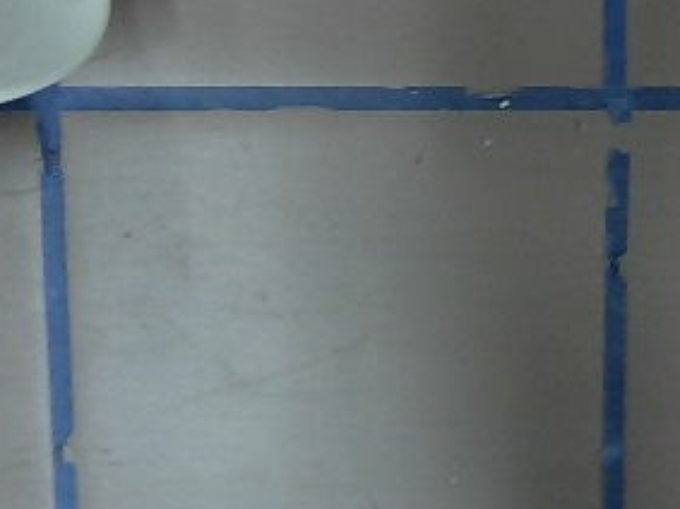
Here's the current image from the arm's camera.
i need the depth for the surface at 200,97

46.9 centimetres or so.

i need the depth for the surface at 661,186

47.4 centimetres or so.

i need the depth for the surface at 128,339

49.0 centimetres or so.

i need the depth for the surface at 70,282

48.5 centimetres or so.

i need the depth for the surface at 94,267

48.4 centimetres or so.

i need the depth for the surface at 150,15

46.3 centimetres or so.

